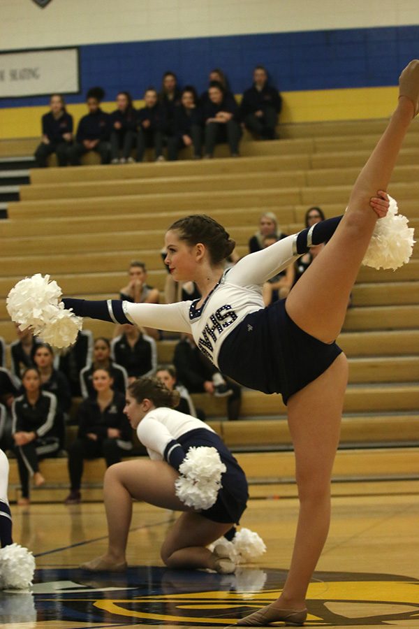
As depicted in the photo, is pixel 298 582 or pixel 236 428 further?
pixel 236 428

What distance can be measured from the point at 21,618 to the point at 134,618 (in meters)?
0.44

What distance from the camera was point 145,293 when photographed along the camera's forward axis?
55.4ft

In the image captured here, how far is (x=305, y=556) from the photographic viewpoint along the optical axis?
18.7 ft

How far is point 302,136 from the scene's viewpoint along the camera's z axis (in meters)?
24.3

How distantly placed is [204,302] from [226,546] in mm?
2857

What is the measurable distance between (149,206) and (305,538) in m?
15.6

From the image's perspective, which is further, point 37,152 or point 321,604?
point 37,152

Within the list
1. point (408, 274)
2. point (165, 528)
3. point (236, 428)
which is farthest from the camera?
point (408, 274)

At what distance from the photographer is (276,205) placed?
20.3 meters

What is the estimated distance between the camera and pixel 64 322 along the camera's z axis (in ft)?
21.0

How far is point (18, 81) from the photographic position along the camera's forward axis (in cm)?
2573

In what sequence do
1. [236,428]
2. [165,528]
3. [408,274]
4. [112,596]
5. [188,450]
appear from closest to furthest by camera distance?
1. [112,596]
2. [188,450]
3. [165,528]
4. [236,428]
5. [408,274]

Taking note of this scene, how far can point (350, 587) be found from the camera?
23.2ft

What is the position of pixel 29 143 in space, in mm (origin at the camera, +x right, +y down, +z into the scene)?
(-2745, -2607, 25328)

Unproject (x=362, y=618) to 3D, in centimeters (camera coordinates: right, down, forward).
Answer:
(53, 106, 581)

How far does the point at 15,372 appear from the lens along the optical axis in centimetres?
1675

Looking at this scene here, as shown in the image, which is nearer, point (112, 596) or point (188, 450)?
point (112, 596)

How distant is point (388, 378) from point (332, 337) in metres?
10.7

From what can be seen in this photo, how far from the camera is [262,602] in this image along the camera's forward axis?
660cm

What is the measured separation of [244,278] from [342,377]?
551 millimetres

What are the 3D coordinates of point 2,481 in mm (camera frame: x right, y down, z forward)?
(-957, 770, 7669)

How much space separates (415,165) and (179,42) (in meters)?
5.83
